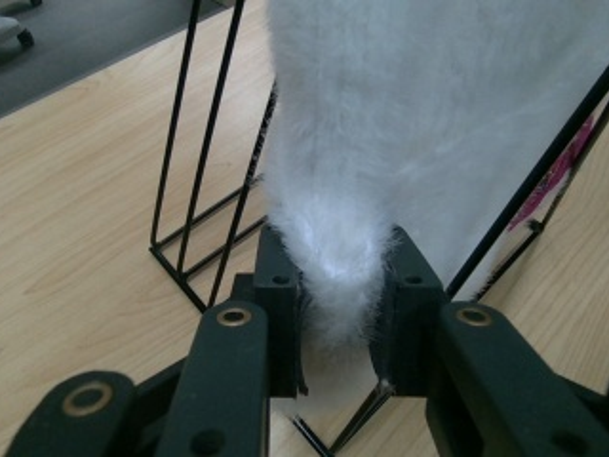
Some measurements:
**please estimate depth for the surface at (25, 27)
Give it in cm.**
Approx. 147.2 cm

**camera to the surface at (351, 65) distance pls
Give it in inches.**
Approx. 3.2 in

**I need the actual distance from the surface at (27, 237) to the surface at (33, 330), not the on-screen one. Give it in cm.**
Approx. 7.2 cm

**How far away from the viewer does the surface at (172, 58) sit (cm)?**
Approx. 38.8 cm

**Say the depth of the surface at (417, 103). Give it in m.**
Approx. 0.090 m

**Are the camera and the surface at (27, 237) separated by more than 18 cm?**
Yes

